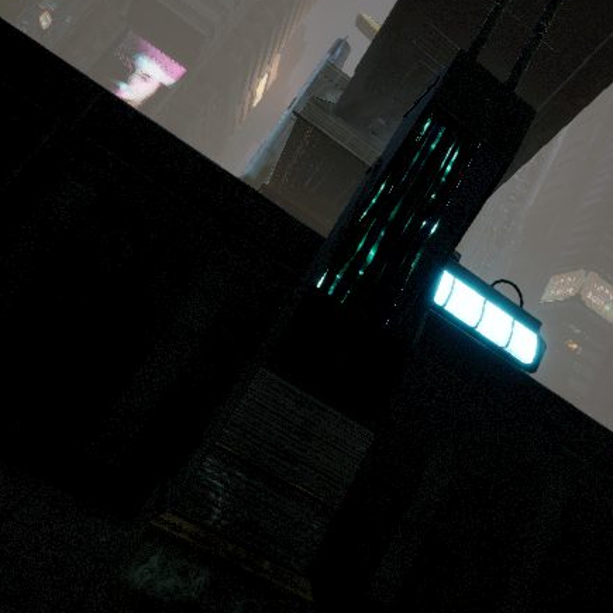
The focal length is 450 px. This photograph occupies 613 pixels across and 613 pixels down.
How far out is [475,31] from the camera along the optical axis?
1000 cm

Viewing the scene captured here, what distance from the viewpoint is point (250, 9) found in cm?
6233

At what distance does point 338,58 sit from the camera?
61.7ft

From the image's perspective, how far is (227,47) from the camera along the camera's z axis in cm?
6149

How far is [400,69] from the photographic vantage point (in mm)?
11046

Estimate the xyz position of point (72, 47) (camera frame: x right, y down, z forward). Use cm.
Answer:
(-2914, -3262, 5774)

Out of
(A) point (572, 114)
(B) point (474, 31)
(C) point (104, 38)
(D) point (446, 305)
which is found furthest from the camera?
(C) point (104, 38)

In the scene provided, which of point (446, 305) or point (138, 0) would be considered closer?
point (446, 305)

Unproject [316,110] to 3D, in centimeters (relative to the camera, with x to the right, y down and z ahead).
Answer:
(29, -541, 1228)

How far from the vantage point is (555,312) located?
2962 inches

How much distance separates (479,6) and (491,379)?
32.8ft

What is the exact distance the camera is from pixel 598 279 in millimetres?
74064

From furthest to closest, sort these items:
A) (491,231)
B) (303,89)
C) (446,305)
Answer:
(491,231)
(303,89)
(446,305)

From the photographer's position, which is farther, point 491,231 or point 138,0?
point 491,231

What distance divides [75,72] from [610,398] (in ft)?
276

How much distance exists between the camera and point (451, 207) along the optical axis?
2782 mm

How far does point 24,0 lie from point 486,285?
71222mm

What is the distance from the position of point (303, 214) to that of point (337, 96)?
666cm

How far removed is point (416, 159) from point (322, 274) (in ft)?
3.44

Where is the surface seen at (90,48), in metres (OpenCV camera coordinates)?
(-26.67, -32.23, 57.21)

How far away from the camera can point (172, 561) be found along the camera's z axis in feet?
6.04

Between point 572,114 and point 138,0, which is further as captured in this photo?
point 138,0

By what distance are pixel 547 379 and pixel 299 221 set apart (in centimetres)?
7772
